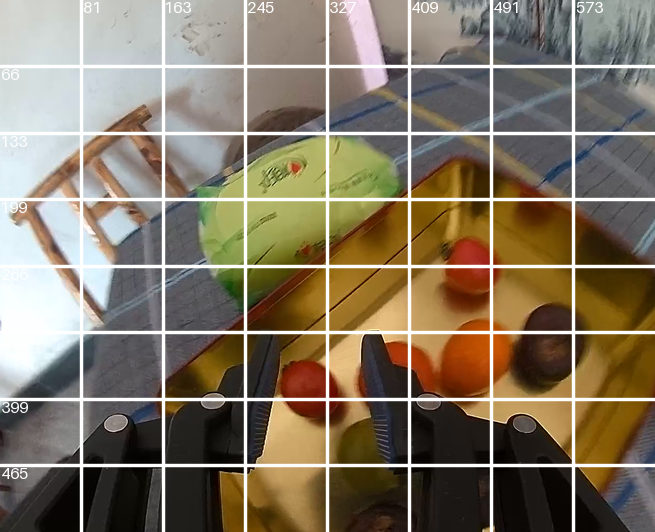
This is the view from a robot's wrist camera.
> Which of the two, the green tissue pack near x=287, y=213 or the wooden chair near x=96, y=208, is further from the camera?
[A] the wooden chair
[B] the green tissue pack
[A]
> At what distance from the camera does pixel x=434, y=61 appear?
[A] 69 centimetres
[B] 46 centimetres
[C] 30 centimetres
[A]
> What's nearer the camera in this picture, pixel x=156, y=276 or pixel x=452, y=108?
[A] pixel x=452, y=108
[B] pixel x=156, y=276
[B]
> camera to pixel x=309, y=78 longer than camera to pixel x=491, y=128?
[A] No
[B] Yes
[B]
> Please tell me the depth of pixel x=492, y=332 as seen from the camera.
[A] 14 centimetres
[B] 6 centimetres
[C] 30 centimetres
[A]
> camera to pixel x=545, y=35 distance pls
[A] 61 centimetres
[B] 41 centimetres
[B]
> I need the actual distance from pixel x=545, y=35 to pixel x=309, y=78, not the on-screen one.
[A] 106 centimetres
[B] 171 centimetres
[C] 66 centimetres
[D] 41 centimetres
[C]
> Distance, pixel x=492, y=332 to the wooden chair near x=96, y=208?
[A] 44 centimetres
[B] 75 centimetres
[B]
